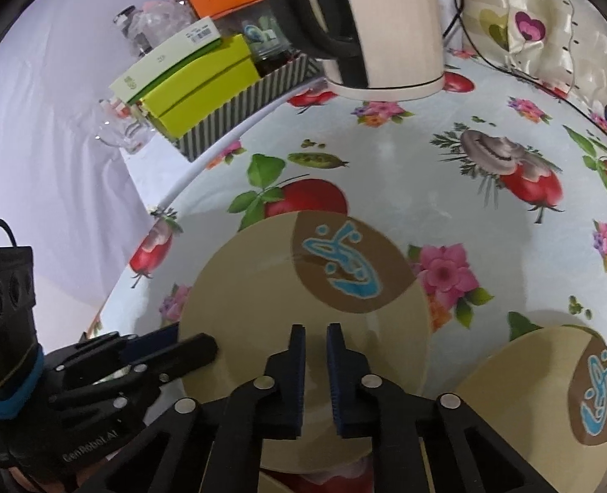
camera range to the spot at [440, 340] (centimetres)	11.3
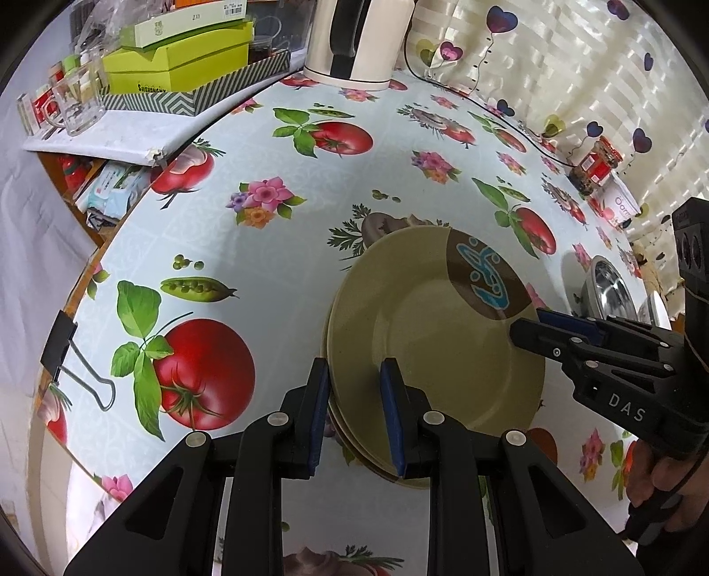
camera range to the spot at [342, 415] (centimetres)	11.3
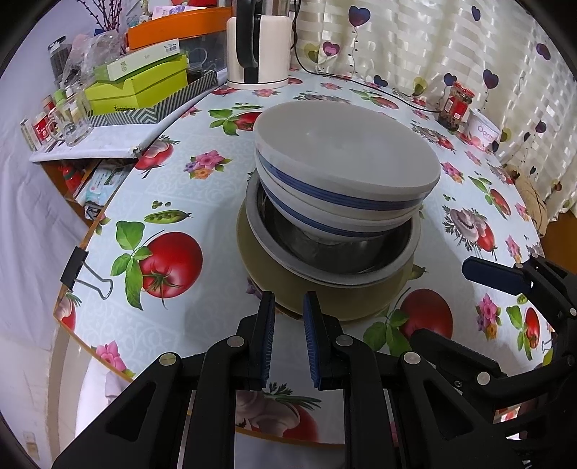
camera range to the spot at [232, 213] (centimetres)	21.3
